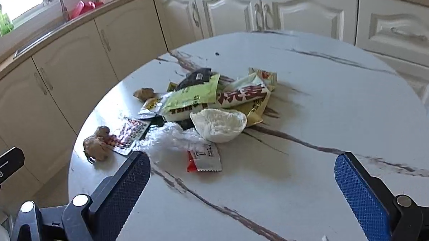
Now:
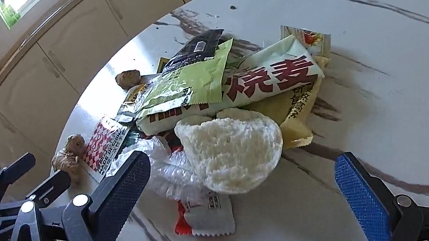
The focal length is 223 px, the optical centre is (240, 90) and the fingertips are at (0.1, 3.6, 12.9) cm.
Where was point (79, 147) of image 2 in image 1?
[106, 134]
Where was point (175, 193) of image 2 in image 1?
[189, 147]
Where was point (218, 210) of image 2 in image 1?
[212, 157]
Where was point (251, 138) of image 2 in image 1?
[232, 117]
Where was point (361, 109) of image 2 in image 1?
[292, 113]
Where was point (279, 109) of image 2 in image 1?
[245, 109]
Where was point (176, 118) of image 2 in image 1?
[188, 111]
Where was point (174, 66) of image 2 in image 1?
[183, 86]
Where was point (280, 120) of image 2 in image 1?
[246, 113]
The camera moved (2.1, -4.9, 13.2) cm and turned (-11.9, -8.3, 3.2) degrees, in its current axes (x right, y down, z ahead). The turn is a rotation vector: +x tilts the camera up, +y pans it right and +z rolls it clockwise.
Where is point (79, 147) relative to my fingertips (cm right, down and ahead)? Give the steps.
Match in image 1: (106, 134)
Lens distortion: too large to triangulate
Estimated depth: about 19.2 cm
Right of the camera: about -17.8 cm
Down from the camera: about 6.4 cm
Offset = (right, down, depth) - fingertips = (-17.8, 6.4, 19.2) - (0.1, 3.6, 12.9) = (-17.9, 2.8, 6.3) cm
Between the fingers? no
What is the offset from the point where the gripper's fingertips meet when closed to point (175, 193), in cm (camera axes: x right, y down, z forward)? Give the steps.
Match in image 1: (189, 147)
Lens distortion: significant, but it mostly cancels in the depth
With the camera's turn undone = (189, 147) rotated by (11.9, 8.3, -3.2) degrees = (225, 100)
Disparity in y = 100 - 193 = -93 px
Pixels from centre = 100 - 90 = 10 px
Depth = (focal length * move down - pixels from centre * move ahead) / disparity = (223 * (-4.9) - 10 * 13.2) / (-93) = (-1092.7 - 132) / (-93) = -1224.7 / (-93) = 13.2 cm
Right of the camera: about -4.3 cm
Down from the camera: about 7.0 cm
Offset = (right, down, depth) - fingertips = (-4.3, 7.0, 13.2) - (0.1, 3.6, 12.9) = (-4.4, 3.4, 0.3) cm
Between the fingers? no
